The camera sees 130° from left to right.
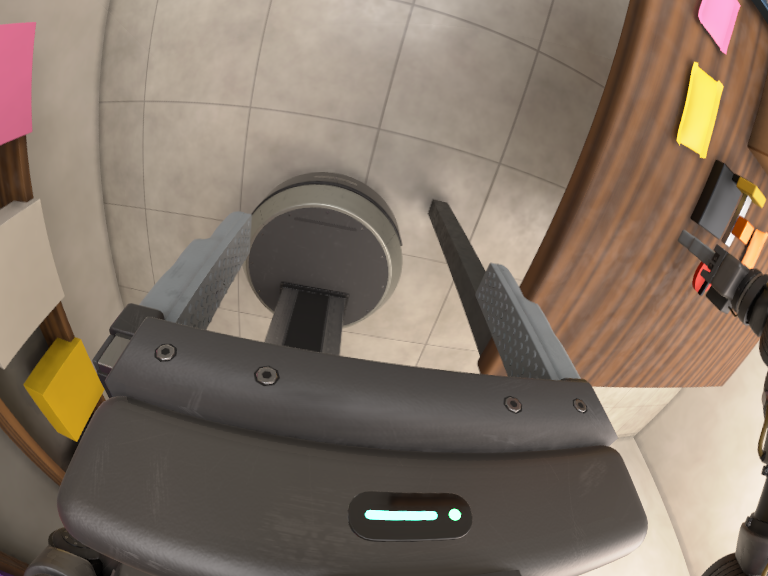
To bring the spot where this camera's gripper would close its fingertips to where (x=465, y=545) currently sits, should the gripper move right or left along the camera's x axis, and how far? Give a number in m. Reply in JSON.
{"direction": "right", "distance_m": 0.018}

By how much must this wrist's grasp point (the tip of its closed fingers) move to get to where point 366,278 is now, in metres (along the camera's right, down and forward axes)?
(-0.050, -0.016, 0.926)

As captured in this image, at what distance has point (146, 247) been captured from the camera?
1.24 metres

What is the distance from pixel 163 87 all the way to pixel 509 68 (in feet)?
3.99

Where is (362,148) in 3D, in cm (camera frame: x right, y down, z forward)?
(-7.3, -47.4, 108.0)

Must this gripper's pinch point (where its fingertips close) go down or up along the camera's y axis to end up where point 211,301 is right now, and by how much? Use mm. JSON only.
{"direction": "down", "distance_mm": 19}

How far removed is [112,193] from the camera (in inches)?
42.56

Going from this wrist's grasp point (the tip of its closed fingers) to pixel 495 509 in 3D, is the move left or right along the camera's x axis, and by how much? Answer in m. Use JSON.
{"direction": "right", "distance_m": 0.024}

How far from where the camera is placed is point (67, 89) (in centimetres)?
65.4

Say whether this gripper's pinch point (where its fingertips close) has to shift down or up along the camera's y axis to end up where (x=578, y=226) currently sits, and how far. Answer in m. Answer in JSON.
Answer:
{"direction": "up", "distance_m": 0.072}

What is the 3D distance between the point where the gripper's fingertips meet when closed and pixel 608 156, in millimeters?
398

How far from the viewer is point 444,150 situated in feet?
3.58

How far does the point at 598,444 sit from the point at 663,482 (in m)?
3.70

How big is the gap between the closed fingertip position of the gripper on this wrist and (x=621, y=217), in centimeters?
44.6

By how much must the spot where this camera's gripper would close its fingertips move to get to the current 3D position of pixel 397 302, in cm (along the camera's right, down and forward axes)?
(6.4, 7.7, 130.5)

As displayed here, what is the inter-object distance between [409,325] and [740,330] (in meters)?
1.33

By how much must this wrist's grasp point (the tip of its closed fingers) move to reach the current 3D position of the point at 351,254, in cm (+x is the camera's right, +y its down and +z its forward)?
(-9.4, -8.8, 87.4)

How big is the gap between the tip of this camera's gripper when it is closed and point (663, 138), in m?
0.49

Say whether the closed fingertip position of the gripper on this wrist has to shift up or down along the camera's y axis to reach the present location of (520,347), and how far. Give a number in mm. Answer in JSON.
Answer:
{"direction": "down", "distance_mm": 36}

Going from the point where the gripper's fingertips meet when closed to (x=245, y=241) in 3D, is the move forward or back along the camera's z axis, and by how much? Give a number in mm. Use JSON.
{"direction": "back", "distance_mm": 18}
